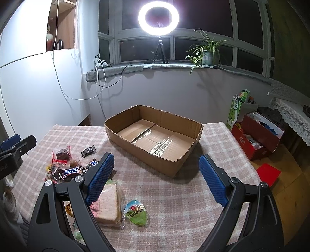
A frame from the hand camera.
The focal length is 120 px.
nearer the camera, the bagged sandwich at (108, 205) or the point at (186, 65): bagged sandwich at (108, 205)
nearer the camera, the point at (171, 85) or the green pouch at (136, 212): green pouch at (136, 212)
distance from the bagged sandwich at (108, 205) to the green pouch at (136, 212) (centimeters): 5.0
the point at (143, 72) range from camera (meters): 0.699
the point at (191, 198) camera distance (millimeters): 198
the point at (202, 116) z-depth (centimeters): 83.9
